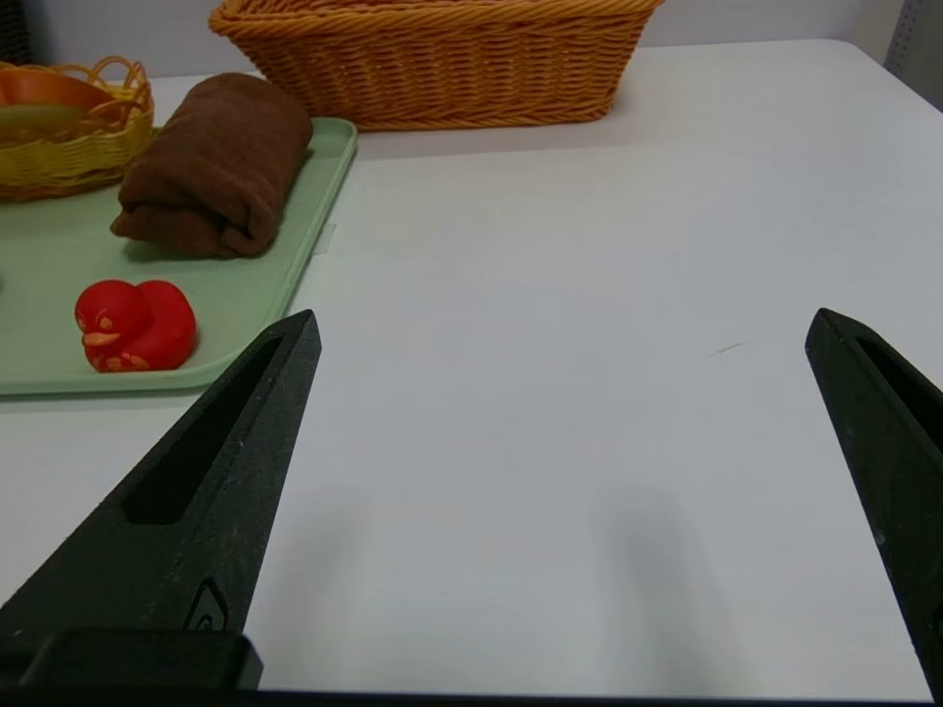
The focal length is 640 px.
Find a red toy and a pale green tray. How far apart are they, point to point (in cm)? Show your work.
Red toy: at (136, 320), depth ≈ 25.7 cm
Pale green tray: at (5, 352), depth ≈ 28.9 cm
Difference across the image ≈ 8.0 cm
Depth difference = 28.9 − 25.7 = 3.2 cm
Straight-line distance = √(difference across the image² + depth difference²) = √(8.0² + 3.2²) = 8.6 cm
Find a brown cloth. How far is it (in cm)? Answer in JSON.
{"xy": [210, 178], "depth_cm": 30.9}
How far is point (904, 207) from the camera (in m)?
0.341
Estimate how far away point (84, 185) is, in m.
0.408
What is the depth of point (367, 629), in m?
0.186
